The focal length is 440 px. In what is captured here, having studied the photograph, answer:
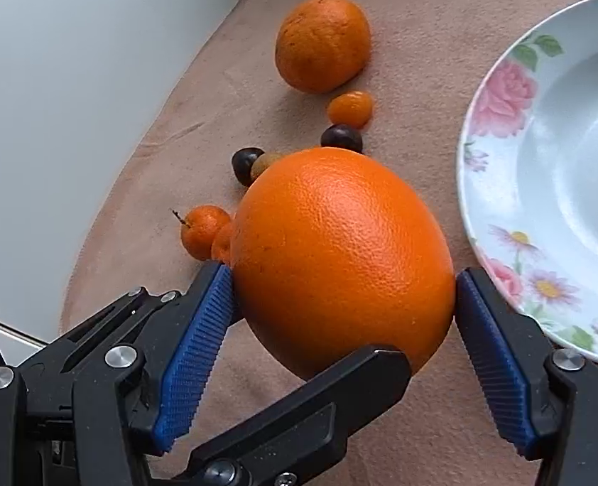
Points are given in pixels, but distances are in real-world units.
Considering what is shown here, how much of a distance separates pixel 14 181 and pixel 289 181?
36.5 centimetres

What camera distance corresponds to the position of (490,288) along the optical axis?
0.338 feet

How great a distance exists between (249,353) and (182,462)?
0.087 meters

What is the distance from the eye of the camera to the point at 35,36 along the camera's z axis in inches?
13.13

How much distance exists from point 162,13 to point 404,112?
33.0 cm

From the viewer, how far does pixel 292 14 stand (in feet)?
0.921

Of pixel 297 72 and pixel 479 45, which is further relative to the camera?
pixel 297 72

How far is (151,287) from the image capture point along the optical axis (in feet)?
1.083

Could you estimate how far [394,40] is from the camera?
28.0cm

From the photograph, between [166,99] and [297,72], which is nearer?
[297,72]

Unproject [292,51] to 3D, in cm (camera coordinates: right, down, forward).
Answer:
(-0.6, -12.7, 27.3)

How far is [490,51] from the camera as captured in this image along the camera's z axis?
225 millimetres

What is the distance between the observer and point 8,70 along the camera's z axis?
32.5 centimetres

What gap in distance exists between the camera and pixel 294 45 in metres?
0.270

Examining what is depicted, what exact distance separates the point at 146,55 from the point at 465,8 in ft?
1.102

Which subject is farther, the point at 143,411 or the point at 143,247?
the point at 143,247

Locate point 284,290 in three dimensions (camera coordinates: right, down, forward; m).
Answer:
(-0.004, 0.012, 0.108)

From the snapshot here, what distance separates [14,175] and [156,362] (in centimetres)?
37.7

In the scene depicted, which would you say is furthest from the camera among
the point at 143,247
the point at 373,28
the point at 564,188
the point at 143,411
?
the point at 143,247

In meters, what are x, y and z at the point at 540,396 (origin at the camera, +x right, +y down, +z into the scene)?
(0.044, 0.031, 0.070)

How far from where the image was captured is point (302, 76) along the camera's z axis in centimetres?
28.0

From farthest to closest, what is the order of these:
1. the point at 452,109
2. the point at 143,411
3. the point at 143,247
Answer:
the point at 143,247 > the point at 452,109 > the point at 143,411
